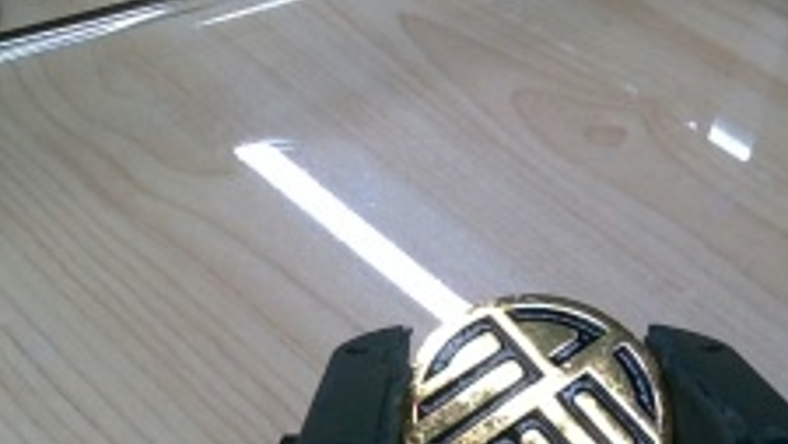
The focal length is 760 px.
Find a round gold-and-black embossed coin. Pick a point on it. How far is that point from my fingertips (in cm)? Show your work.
Where the fingertips would meet: at (520, 390), depth ≈ 11.2 cm
Round gold-and-black embossed coin: at (537, 424), depth ≈ 9.0 cm
Ahead = object depth − fingertip depth = 9.0 − 11.2 = -2.2 cm
Right of the fingertips ≈ 0.0 cm
Down from the fingertips ≈ 0.2 cm
Total distance = √(ahead² + right² + down²) = √((-2.2)² + 0.0² + 0.2²) = 2.2 cm
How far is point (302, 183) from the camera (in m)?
0.170
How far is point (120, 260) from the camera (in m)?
0.162
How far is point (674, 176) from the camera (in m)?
0.167
